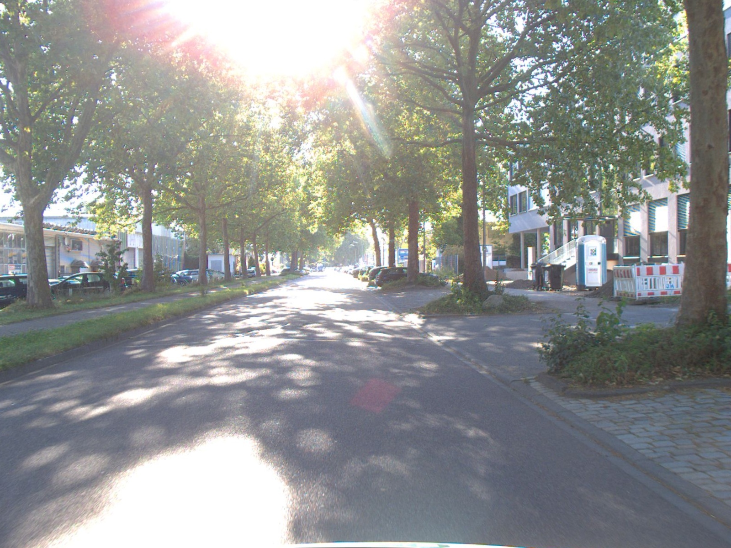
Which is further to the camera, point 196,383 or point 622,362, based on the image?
point 196,383

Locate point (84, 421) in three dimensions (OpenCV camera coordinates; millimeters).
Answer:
(-2827, 1418, 7382)

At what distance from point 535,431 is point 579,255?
26.7 m

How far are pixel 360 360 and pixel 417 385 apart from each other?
9.39 feet

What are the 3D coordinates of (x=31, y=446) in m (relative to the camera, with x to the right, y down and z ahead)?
(-2.98, 1.47, 6.53)

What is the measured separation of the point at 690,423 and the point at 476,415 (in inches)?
81.8

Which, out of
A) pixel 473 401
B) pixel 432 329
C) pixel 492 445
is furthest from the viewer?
pixel 432 329

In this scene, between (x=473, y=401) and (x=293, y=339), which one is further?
(x=293, y=339)

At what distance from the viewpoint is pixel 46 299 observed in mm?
24891

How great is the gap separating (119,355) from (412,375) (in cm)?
605

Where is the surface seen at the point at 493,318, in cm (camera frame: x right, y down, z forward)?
(367, 123, 2122)

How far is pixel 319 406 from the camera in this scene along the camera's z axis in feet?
26.9

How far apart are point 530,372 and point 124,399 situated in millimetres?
5537

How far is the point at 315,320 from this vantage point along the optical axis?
2200cm

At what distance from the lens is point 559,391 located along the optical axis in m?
9.09

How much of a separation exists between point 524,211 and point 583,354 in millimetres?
61125

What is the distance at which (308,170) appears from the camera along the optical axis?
48.5 metres

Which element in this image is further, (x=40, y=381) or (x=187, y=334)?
(x=187, y=334)

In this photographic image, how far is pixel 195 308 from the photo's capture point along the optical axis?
2754 centimetres

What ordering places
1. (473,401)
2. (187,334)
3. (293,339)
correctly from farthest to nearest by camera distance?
(187,334) > (293,339) > (473,401)

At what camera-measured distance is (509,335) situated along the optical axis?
54.2 feet

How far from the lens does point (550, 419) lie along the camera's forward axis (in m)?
7.69

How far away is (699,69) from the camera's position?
9.42 m
